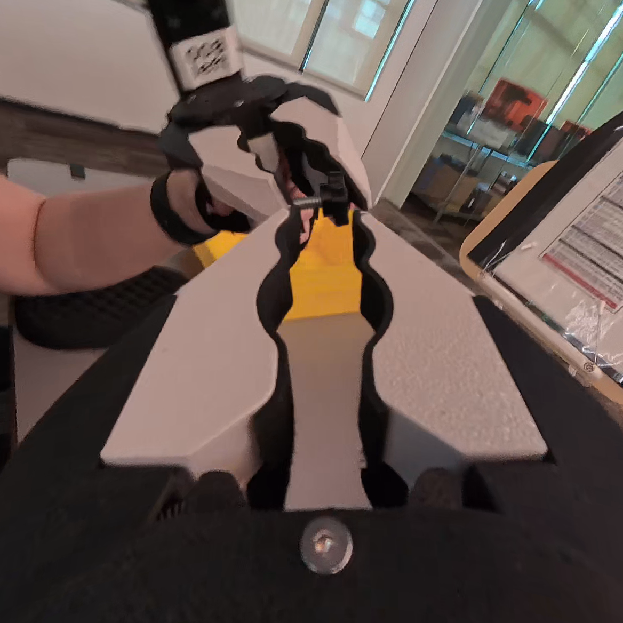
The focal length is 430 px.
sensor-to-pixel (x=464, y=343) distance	83 mm
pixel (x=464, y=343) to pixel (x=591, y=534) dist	34 mm
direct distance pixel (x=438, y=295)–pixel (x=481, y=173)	4821 mm
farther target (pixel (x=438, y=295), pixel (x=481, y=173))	pixel (x=481, y=173)
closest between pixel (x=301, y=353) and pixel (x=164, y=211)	pixel (x=164, y=211)
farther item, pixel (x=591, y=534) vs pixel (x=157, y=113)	pixel (x=157, y=113)
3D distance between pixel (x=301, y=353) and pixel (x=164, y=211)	283 mm
